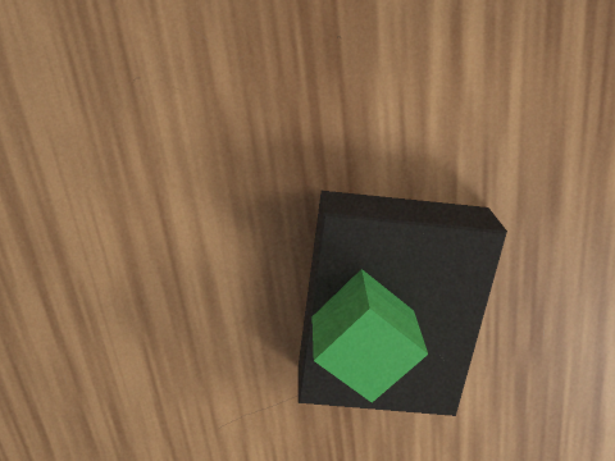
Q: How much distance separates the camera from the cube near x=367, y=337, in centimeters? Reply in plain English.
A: From where the picture was taken, the cube near x=367, y=337 is about 18.3 cm away.
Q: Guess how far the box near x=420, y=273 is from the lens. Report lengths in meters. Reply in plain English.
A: From where the picture was taken, the box near x=420, y=273 is about 0.203 m away.
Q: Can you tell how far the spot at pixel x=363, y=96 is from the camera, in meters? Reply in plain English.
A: The z-distance from the camera to the spot at pixel x=363, y=96 is 0.201 m.
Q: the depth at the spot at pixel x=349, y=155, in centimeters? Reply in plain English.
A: The spot at pixel x=349, y=155 lies at roughly 20.9 cm from the camera.
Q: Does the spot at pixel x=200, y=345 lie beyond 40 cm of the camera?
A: nope
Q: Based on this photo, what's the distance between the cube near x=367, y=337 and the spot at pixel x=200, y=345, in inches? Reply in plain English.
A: As the crow flies, the cube near x=367, y=337 to the spot at pixel x=200, y=345 is 3.4 in.
